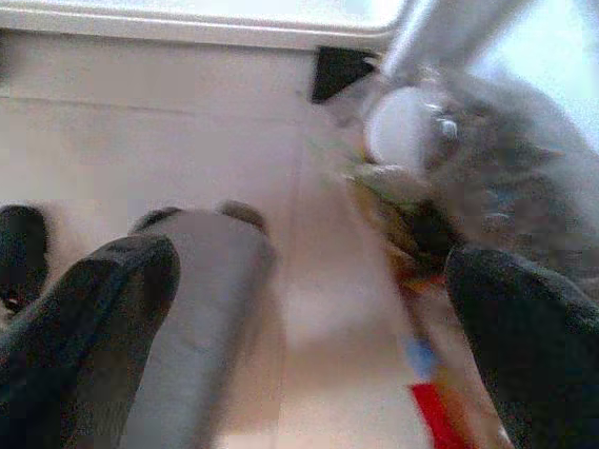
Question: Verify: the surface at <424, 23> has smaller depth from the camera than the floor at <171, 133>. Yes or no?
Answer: yes

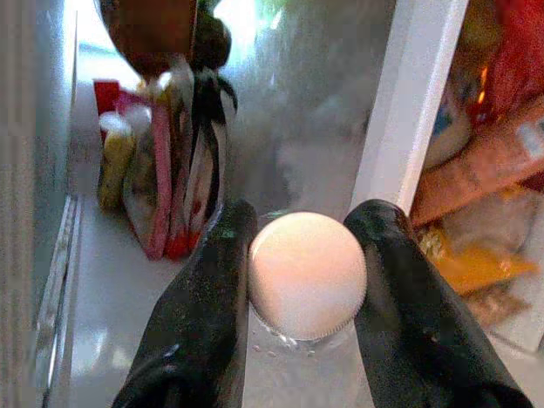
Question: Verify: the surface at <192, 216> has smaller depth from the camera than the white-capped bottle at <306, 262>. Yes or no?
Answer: no

